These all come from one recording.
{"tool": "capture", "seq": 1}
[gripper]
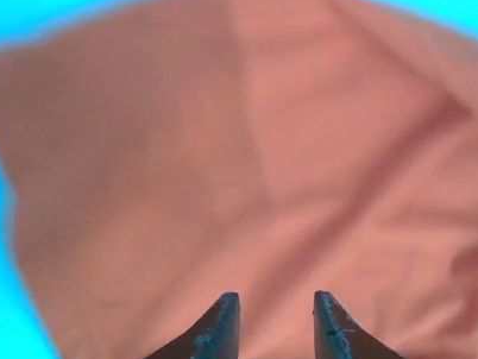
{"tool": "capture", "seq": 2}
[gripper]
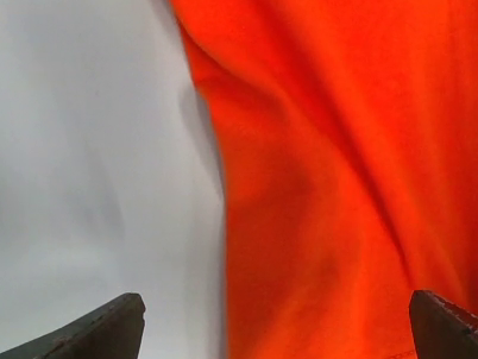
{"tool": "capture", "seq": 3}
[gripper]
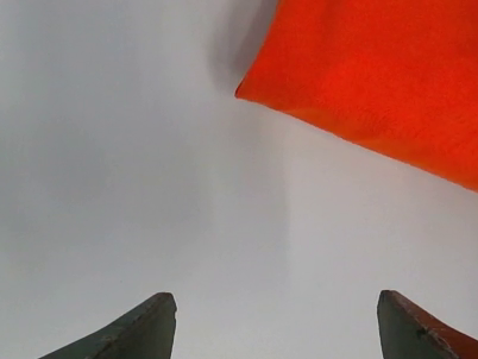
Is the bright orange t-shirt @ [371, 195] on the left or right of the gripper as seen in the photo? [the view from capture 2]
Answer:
Should be right.
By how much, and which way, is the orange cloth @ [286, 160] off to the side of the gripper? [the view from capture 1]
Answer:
Estimate: 0.5 centimeters right.
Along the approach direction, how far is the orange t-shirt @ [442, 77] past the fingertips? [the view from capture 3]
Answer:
11.5 centimeters from the fingertips.
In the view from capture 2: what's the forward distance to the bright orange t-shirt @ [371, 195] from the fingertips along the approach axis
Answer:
Still 5.5 centimeters.
